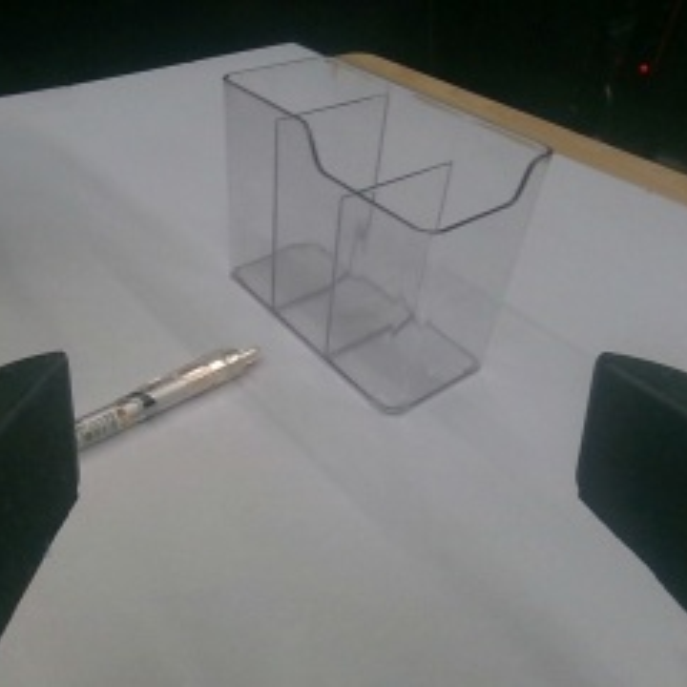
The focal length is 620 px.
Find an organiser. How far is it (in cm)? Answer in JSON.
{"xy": [385, 227], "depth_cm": 21.2}
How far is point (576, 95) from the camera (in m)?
1.748
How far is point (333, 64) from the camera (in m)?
0.287
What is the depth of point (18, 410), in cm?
6.5
